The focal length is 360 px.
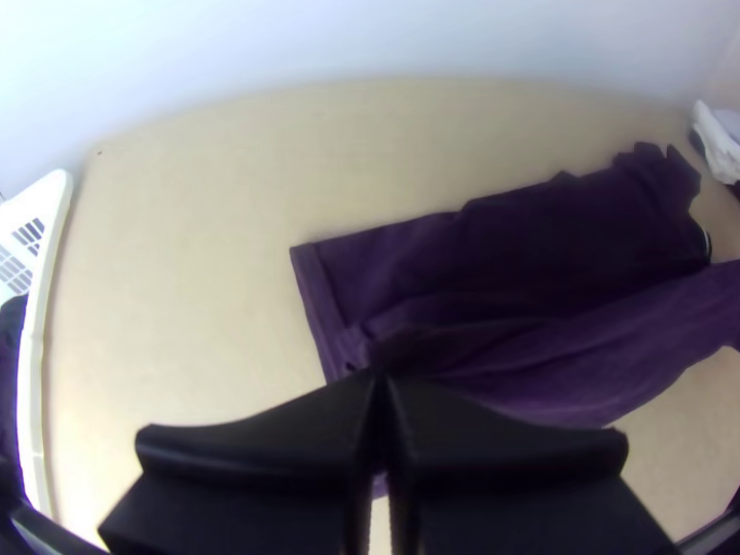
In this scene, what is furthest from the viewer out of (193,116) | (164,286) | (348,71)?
(348,71)

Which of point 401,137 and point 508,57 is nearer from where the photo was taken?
point 401,137

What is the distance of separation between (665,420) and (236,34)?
0.673 metres

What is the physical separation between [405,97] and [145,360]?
0.386 m

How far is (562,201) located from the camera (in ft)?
0.943

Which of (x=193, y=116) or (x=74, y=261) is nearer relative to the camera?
(x=74, y=261)

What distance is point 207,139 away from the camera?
337mm

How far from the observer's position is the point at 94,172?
31.5 centimetres

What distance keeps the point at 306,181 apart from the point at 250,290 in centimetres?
11.5

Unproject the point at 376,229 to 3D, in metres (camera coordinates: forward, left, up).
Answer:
(0.281, -0.005, 0.038)

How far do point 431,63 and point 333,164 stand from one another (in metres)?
0.326

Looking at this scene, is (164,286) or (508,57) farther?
(508,57)

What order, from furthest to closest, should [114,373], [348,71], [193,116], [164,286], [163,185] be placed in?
[348,71] → [193,116] → [163,185] → [164,286] → [114,373]

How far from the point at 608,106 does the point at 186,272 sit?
2.147 ft

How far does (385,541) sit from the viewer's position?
176 millimetres

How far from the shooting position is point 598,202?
0.295 m

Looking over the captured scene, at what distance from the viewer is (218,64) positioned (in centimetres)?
41.7

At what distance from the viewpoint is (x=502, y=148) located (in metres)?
0.352

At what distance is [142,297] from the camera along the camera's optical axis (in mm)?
246

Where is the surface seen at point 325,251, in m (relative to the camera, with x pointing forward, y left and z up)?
(0.272, 0.035, 0.020)

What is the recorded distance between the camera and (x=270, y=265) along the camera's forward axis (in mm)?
267

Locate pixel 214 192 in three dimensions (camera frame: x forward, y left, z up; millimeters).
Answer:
(300, 144, 79)
